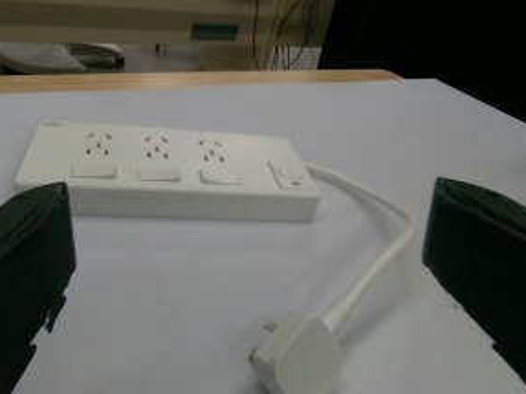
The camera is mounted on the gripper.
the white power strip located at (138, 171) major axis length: 210 millimeters
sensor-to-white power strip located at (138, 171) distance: 280 millimeters
